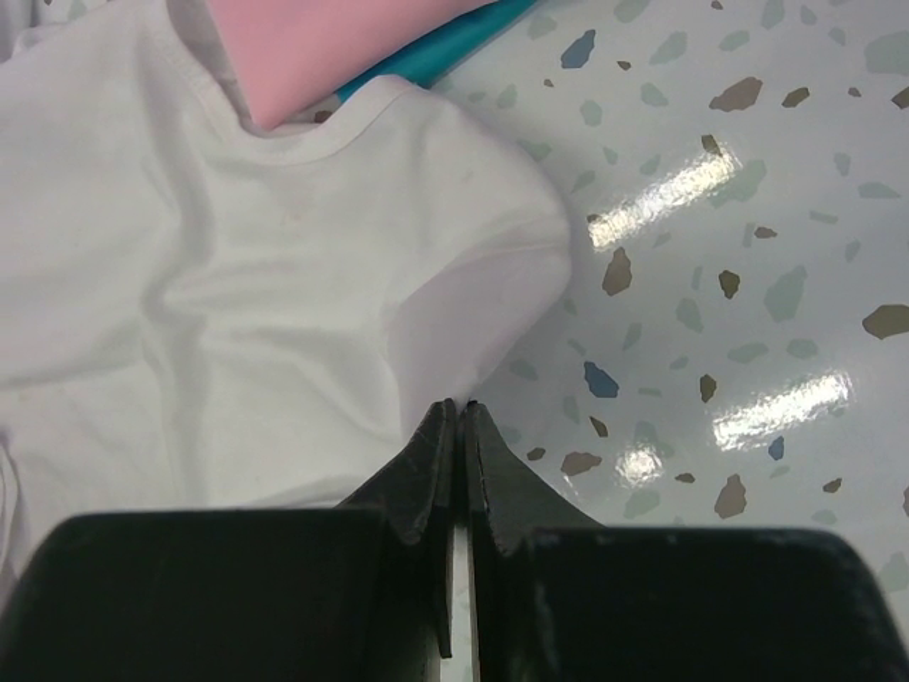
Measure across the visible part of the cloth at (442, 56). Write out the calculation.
Physical span ≈ 1.7 cm
Edges: (429, 35), (450, 68)
Span in pixels = √((450 - 429)² + (68 - 35)²) = 39 px
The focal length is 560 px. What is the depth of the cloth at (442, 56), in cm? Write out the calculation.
Distance from the camera = focal length · physical span / span in pixels = 560 · 1.7 / 39 = 24.4 cm
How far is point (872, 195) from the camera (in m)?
0.23
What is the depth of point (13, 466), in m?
0.43
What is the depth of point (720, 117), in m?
0.24
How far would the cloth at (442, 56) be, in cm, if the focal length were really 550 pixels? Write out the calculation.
Distance from the camera = focal length · physical span / span in pixels = 550 · 1.7 / 39 = 24.0 cm
